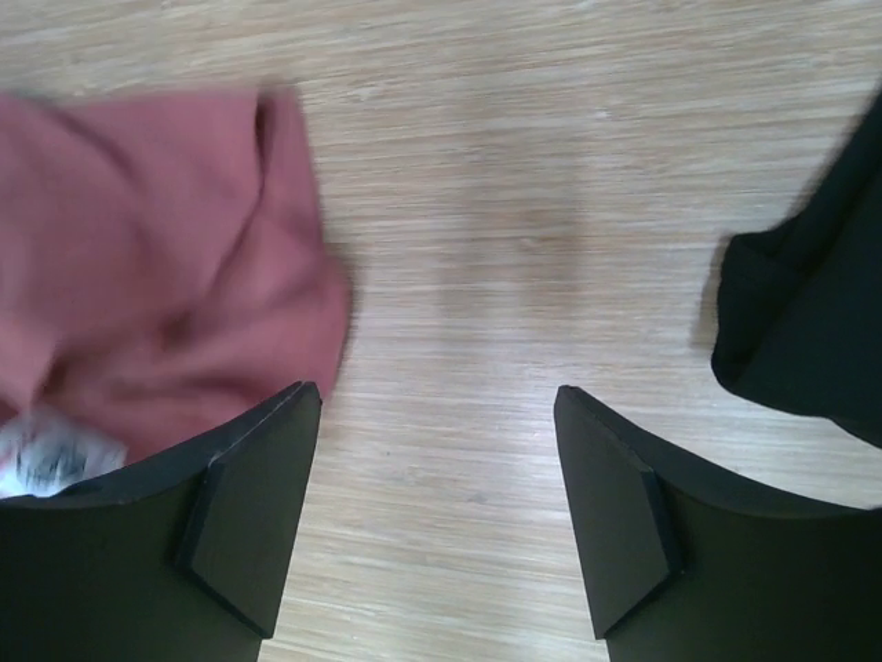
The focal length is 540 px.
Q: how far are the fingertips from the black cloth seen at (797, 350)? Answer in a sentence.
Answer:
It measures 4.9 inches.
